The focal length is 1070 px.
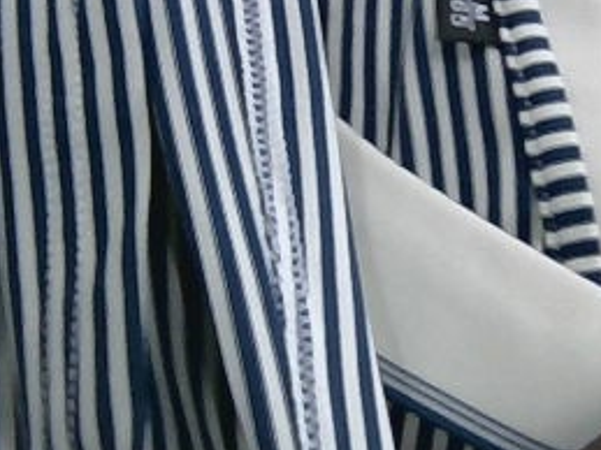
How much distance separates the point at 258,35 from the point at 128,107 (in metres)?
0.029

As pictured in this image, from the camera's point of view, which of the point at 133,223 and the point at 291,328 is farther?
the point at 133,223

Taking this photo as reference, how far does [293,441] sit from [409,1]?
0.350 ft

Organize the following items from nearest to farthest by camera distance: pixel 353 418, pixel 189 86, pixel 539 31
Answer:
pixel 353 418 < pixel 189 86 < pixel 539 31

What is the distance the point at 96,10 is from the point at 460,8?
76 millimetres

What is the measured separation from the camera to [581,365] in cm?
20.0

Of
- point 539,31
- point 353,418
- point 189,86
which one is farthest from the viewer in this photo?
point 539,31

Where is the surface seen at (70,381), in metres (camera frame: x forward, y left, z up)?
(0.204, 0.043, -0.029)

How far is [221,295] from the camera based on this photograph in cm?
18.7

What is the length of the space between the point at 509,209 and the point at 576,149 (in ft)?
0.061

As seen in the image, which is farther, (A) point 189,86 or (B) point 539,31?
(B) point 539,31

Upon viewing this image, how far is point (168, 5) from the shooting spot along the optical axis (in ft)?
0.700

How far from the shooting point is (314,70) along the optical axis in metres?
0.216

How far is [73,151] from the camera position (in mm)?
215

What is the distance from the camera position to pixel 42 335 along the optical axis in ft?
0.683

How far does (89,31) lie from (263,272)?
0.221ft

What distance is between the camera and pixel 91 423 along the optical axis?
200 mm

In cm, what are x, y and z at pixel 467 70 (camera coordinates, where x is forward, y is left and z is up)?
(22.9, -3.6, 3.3)

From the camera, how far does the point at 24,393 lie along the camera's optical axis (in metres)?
0.208

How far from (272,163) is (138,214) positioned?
0.028m

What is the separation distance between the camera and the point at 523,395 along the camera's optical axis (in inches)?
7.85

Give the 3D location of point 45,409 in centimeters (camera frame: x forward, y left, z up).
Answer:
(20.5, 4.8, -3.5)

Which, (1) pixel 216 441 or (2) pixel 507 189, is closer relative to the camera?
(1) pixel 216 441
